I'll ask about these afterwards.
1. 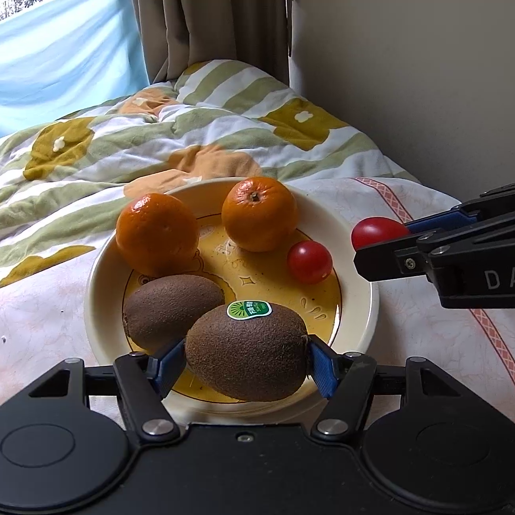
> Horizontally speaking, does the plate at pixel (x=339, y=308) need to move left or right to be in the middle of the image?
Left
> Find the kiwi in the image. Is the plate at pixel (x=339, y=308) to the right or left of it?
Right
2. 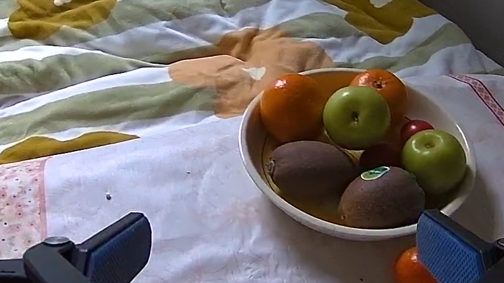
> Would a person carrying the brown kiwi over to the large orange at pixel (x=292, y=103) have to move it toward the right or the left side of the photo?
Left
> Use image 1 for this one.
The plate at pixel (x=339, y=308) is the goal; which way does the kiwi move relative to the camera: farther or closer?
Farther
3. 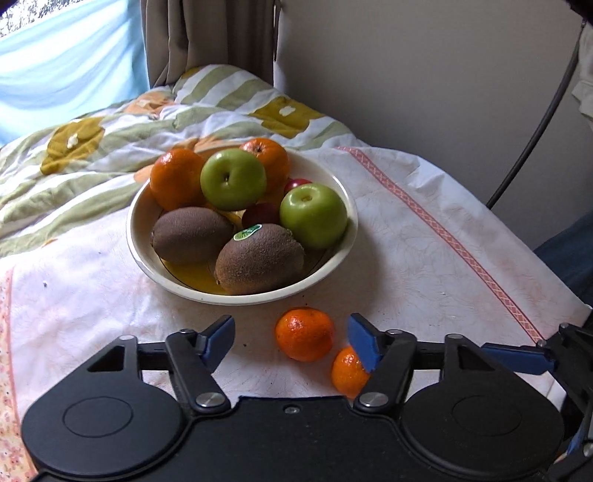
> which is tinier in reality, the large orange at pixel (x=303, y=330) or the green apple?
The large orange
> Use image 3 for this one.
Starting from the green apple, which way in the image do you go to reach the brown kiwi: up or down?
Down
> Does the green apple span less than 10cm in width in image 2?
Yes
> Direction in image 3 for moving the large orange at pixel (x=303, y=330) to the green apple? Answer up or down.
Up
